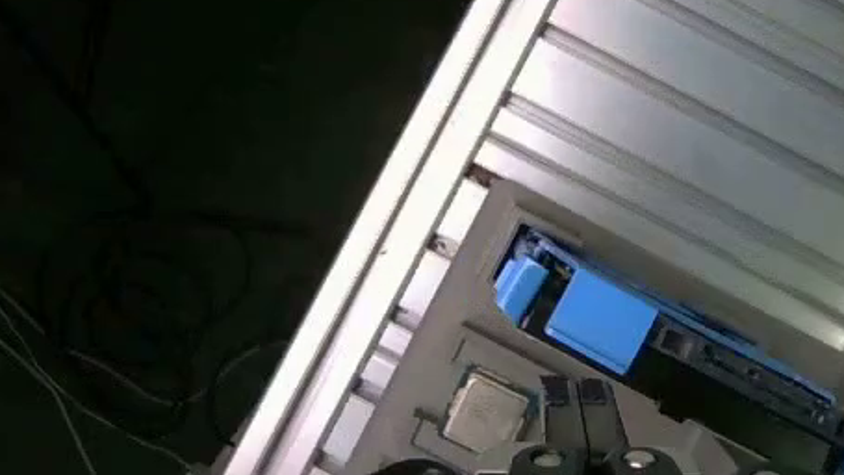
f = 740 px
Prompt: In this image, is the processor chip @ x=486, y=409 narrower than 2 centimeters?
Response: No.

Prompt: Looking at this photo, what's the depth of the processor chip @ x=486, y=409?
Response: About 34 centimeters.

